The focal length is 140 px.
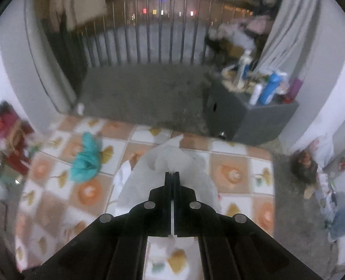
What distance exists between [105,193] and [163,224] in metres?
0.242

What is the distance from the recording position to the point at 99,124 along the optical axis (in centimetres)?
35.5

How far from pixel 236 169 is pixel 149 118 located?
0.893 metres

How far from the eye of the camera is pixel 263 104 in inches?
22.80

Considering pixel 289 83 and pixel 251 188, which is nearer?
pixel 251 188

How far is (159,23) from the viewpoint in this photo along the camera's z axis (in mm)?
1365

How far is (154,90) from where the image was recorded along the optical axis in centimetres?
134.1

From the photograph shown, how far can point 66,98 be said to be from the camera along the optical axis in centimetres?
109.2

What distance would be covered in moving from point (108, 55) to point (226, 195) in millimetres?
2315

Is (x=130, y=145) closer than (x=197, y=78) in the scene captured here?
Yes

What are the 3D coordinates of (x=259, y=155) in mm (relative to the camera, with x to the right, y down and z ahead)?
(223, 40, 318)

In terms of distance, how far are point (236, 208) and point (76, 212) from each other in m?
0.333

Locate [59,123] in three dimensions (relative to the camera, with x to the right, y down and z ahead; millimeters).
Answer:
(-366, -55, 357)

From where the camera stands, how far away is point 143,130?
347mm

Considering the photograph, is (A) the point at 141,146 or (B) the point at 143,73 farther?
(B) the point at 143,73

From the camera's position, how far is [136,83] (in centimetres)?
144.3

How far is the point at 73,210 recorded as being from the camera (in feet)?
0.740

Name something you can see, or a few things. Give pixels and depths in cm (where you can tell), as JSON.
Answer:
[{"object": "white plastic bag", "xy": [154, 173]}, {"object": "tabletop", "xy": [235, 170], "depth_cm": 29.6}]
